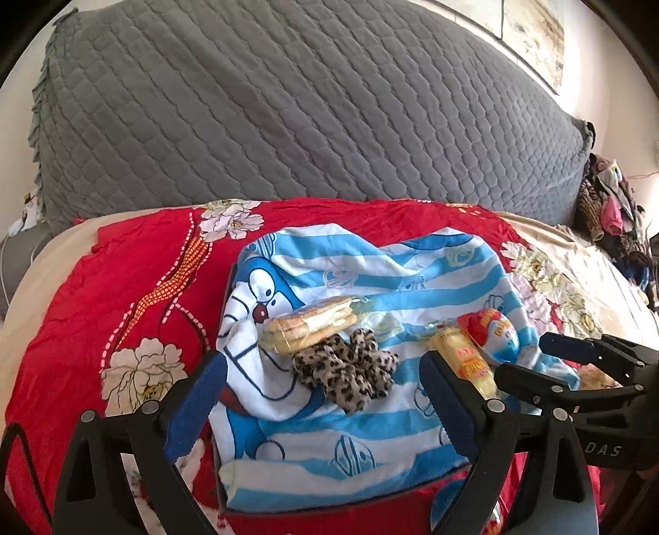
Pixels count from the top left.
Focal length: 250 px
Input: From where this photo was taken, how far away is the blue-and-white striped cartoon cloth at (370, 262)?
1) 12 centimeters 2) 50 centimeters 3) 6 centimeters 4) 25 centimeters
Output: 4) 25 centimeters
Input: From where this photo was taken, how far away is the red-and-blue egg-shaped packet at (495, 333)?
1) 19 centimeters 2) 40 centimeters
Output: 1) 19 centimeters
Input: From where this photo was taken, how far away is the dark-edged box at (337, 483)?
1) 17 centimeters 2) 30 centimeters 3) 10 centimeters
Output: 3) 10 centimeters
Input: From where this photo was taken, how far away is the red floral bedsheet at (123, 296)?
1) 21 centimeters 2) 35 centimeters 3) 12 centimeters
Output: 1) 21 centimeters
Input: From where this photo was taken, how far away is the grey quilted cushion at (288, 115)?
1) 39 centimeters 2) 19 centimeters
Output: 1) 39 centimeters
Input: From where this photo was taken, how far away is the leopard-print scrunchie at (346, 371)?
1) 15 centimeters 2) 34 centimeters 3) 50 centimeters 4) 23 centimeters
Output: 1) 15 centimeters
